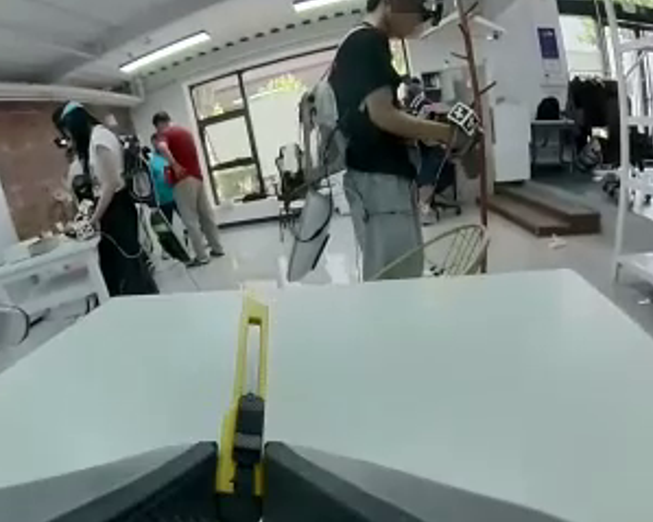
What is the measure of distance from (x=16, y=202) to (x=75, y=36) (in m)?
2.016

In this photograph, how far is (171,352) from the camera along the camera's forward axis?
37.5 centimetres

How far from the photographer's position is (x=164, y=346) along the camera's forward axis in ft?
1.286

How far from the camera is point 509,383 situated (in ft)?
0.887

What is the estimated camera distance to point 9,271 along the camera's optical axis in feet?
3.755

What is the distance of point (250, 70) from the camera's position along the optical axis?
4.788 meters

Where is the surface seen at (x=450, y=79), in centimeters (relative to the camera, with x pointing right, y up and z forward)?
(169.3, 235.9, 416.6)

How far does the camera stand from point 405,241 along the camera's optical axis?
3.879 feet

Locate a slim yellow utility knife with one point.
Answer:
[245, 396]

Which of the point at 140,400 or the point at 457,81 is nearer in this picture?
the point at 140,400

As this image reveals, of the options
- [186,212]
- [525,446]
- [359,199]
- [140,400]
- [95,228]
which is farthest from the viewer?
[186,212]

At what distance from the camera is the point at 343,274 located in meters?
2.874

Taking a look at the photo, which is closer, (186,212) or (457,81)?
(186,212)

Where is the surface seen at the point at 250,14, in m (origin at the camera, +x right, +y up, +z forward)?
(-0.809, 3.157, 3.664)

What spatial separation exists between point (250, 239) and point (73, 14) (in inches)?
129.38

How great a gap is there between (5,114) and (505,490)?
489.7 cm

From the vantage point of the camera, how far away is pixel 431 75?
450.4 cm

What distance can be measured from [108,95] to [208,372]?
527.1 cm
